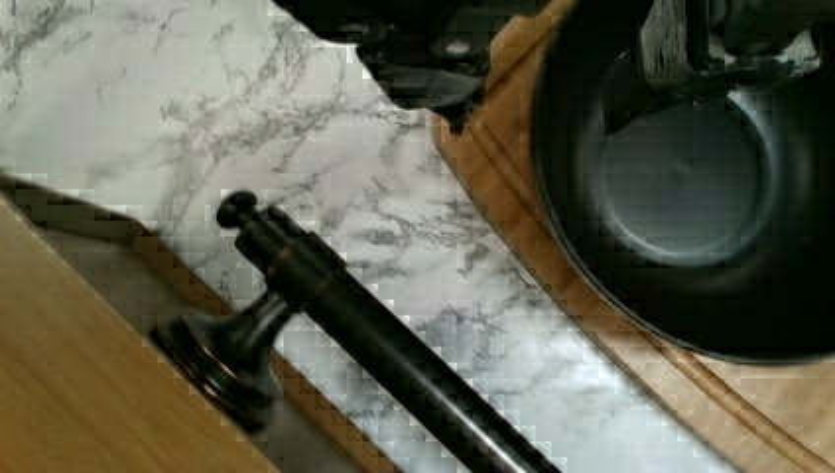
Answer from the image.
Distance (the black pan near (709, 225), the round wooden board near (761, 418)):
3.6 in
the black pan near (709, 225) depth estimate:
11.5 in
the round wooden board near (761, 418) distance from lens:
11.0 in
